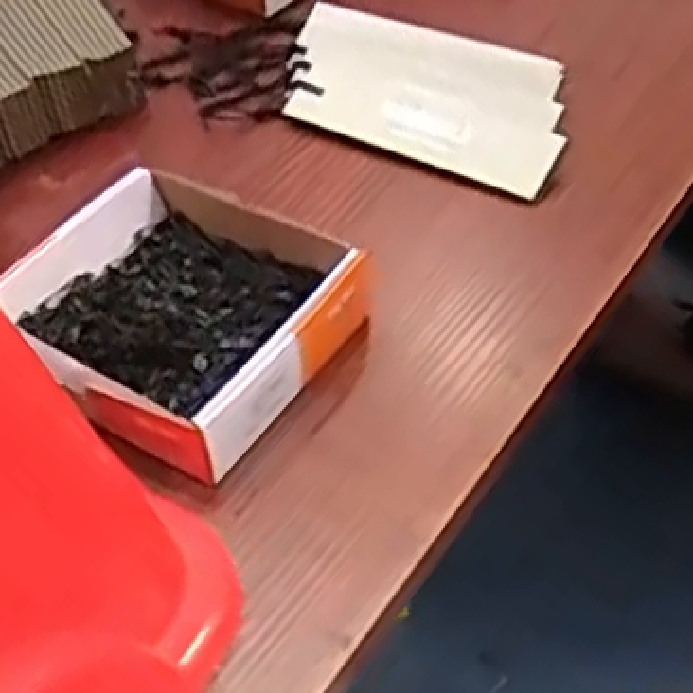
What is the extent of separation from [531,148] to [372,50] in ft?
0.32

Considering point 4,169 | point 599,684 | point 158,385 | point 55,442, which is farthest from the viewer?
point 599,684

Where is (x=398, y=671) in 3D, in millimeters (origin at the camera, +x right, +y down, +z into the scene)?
(50, 312, 1067)

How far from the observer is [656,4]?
621 mm

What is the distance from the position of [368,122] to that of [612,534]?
29.20 inches

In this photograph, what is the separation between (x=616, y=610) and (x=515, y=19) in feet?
2.19

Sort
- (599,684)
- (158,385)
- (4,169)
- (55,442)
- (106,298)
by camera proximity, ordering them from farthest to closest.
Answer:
1. (599,684)
2. (4,169)
3. (106,298)
4. (158,385)
5. (55,442)

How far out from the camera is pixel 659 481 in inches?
46.26

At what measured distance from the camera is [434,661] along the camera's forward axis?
1.08m

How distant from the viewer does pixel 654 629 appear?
3.577ft

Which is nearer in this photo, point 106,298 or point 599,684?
point 106,298

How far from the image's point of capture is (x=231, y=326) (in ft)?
1.33

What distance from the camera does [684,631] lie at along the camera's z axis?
1089mm

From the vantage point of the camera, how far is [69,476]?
11.36 inches

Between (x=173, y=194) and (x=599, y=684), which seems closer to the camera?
(x=173, y=194)

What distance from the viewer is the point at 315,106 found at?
517 mm

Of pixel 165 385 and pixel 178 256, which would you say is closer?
pixel 165 385

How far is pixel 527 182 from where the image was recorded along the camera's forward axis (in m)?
0.47

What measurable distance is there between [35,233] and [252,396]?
164mm

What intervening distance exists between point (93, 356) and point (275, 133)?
6.86 inches

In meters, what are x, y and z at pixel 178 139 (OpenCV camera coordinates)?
(-0.079, -0.097, 0.533)

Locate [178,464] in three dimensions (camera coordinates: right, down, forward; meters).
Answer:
(-0.055, 0.039, 0.370)

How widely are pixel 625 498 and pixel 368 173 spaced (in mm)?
762
